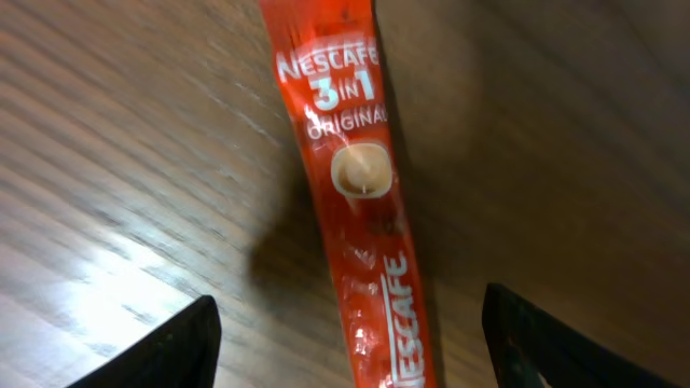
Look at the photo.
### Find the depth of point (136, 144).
approx. 10.2 cm

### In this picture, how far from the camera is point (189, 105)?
approx. 10.2 cm

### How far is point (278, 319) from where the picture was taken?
approx. 11.3 cm

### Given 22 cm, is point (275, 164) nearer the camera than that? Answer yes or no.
yes

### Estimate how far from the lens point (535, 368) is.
approx. 7.2 cm

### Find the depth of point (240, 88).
approx. 10.3 cm

